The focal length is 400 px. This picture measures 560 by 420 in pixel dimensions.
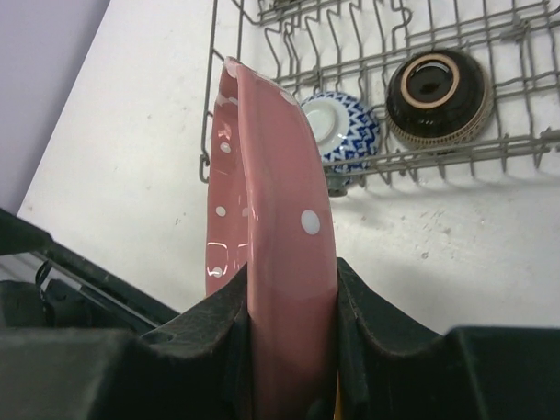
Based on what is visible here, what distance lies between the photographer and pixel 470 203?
396mm

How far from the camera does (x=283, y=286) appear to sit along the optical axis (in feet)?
0.312

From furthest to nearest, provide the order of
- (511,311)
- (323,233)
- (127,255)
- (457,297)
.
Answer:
1. (127,255)
2. (457,297)
3. (511,311)
4. (323,233)

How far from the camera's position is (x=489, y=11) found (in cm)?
42.9

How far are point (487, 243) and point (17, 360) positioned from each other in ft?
1.362

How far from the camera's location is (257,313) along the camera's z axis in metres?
0.093

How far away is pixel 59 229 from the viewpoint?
2.254 ft

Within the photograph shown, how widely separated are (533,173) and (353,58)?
253 millimetres

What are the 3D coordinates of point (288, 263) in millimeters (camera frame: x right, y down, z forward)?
(2, 13, 97)

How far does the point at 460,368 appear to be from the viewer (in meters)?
0.033

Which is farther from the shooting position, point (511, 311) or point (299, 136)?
point (511, 311)

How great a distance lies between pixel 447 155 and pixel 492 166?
1.81 inches

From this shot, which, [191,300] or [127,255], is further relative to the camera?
[127,255]

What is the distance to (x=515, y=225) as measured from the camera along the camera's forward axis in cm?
37.2

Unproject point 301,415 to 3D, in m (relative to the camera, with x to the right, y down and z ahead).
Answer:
(0.005, 0.049, 0.094)

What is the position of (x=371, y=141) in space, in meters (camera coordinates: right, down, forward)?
(0.102, -0.075, 0.435)

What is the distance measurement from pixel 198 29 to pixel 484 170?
487mm

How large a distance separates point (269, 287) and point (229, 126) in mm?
135

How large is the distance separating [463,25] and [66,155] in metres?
0.661

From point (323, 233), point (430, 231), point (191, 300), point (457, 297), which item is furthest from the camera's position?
point (191, 300)

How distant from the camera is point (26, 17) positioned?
0.688 meters

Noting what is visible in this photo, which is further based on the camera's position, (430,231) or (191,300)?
(191,300)

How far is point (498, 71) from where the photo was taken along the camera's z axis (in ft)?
1.343
